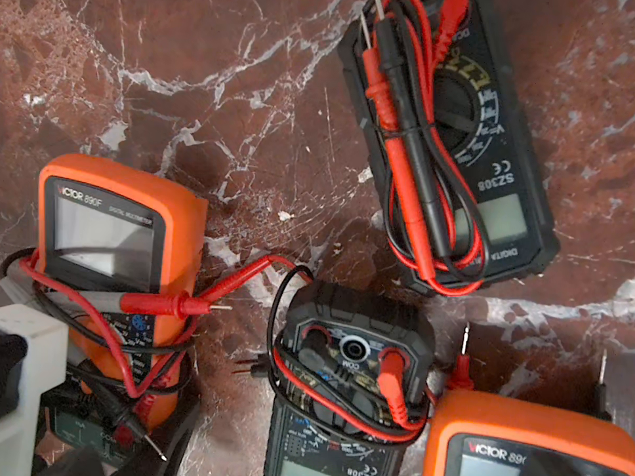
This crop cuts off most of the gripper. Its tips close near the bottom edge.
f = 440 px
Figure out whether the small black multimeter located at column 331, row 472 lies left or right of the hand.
Horizontally, the small black multimeter located at column 331, row 472 is offset from the gripper to the right.

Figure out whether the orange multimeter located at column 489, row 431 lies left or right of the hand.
Horizontally, the orange multimeter located at column 489, row 431 is offset from the gripper to the right.

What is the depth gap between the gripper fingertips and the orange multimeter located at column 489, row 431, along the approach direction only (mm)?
Moving straight along its axis, the tool tip reaches the level of the orange multimeter located at column 489, row 431 after 63 mm.

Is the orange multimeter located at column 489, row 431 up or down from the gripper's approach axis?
In gripper coordinates, pointing straight at the orange multimeter located at column 489, row 431 requires the gripper to move down.

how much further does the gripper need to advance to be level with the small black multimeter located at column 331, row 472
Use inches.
Ignoring sideways offset, the small black multimeter located at column 331, row 472 is ahead of the fingertips along the gripper's axis by 3.1 in.

